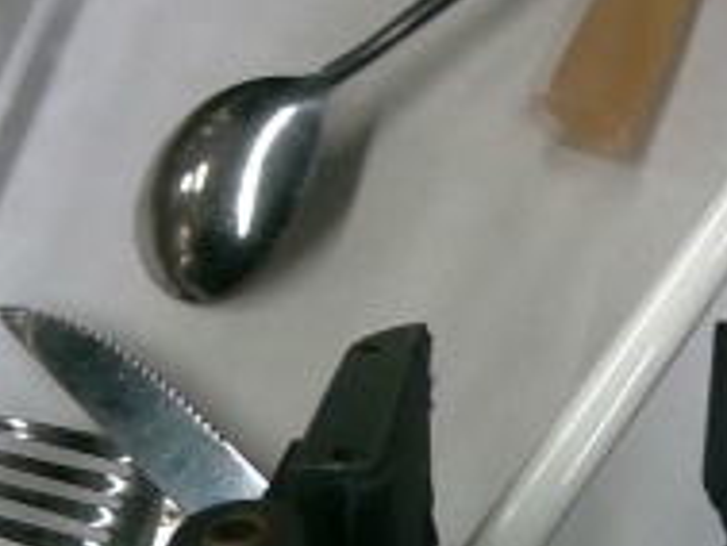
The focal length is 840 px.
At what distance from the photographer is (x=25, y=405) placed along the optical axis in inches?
7.20

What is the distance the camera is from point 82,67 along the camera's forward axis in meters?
0.209

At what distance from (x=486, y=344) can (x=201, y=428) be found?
0.183ft

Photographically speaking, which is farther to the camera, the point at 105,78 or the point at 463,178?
the point at 105,78

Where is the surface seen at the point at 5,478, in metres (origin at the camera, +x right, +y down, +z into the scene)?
(-0.069, 0.041, 0.175)

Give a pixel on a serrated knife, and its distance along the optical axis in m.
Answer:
(121, 397), 0.168 m

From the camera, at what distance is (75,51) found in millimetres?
212

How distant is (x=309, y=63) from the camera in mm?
194

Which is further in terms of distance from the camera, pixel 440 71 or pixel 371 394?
pixel 440 71

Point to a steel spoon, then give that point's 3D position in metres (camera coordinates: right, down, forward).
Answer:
(236, 190), at (-0.024, -0.016, 0.175)

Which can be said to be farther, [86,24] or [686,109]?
[86,24]

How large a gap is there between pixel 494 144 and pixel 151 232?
0.240ft

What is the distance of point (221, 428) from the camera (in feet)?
0.556

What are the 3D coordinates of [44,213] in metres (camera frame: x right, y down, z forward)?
(-0.068, -0.013, 0.198)

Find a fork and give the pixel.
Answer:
(5, 486)

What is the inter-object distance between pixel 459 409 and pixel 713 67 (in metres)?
0.089

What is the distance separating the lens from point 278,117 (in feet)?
0.572

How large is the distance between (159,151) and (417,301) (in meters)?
0.063

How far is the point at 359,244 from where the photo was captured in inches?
6.90

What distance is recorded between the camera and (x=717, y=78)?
167 millimetres
